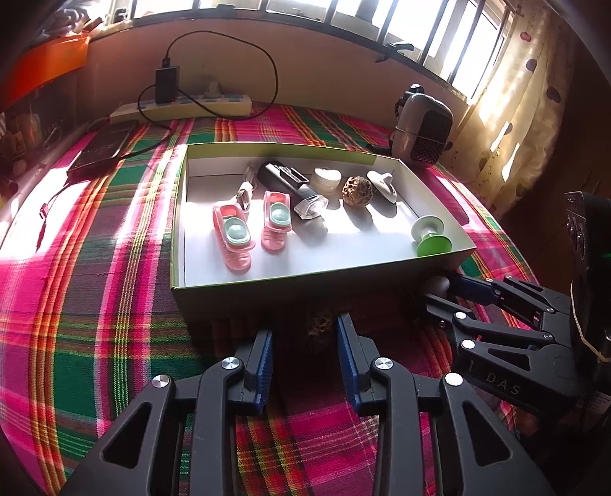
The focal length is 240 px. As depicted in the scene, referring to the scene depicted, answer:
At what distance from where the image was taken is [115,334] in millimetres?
96

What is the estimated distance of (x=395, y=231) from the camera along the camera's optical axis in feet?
0.705

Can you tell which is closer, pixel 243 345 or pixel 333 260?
pixel 243 345

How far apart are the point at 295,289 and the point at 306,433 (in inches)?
2.98

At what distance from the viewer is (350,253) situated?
18.0 centimetres

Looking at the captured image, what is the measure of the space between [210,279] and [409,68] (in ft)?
2.143

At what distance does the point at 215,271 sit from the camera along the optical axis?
139 millimetres

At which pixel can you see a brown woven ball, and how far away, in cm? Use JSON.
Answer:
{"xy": [322, 324], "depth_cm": 11.2}

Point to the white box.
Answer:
(180, 244)

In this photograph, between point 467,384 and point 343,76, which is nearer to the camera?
point 467,384

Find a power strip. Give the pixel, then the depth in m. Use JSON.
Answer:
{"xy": [191, 107], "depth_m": 0.289}

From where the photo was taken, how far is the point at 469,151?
1.925 feet

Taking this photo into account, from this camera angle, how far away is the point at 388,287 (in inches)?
6.32

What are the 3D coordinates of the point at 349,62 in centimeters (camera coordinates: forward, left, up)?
(38.4, -9.9, 44.3)

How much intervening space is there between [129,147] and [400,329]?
0.353m

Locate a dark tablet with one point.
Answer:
(103, 149)

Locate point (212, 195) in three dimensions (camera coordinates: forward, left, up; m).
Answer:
(0.182, 0.078, 0.053)

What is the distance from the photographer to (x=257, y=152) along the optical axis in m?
0.198

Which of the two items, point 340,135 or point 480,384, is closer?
point 480,384

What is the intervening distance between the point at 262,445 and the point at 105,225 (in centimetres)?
19.0

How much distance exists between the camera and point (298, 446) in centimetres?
8.8
